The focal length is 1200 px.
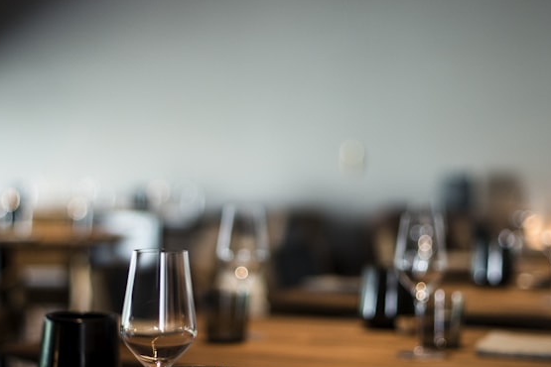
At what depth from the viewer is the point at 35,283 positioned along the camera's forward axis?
7.88 metres

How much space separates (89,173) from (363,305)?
799cm

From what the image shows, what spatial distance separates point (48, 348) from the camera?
2015mm

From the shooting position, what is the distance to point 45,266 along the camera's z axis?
312 inches

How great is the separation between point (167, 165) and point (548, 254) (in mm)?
5762

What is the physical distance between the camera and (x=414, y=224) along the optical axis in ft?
8.99

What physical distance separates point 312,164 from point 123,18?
223cm

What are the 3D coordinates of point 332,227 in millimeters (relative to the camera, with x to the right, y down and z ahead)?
(482, 377, 10201)

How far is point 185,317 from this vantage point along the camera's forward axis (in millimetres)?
1567

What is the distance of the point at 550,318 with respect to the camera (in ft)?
11.3

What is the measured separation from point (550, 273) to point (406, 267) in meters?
2.22

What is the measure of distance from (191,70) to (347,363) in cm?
819

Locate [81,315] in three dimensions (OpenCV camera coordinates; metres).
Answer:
(-0.34, 0.23, 2.08)

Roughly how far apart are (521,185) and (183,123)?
3007 millimetres

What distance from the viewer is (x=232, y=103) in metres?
10.4

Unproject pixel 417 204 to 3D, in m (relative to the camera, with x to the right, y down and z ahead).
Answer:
(1.16, 0.17, 9.77)

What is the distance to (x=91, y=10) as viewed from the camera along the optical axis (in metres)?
10.9

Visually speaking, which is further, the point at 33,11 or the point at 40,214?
the point at 33,11

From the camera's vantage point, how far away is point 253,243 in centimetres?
307
